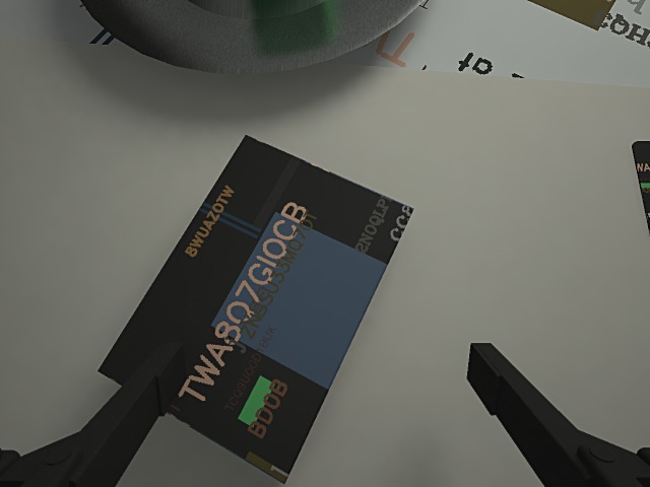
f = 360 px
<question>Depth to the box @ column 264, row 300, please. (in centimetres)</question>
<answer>I'd say 14.4 centimetres.</answer>
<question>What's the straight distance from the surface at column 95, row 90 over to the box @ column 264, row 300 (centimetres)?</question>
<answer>They're about 16.3 centimetres apart.</answer>
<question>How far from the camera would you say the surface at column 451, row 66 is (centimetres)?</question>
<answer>It's roughly 19.9 centimetres from the lens.</answer>
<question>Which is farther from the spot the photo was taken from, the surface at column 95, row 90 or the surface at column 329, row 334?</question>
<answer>It would be the surface at column 95, row 90.</answer>
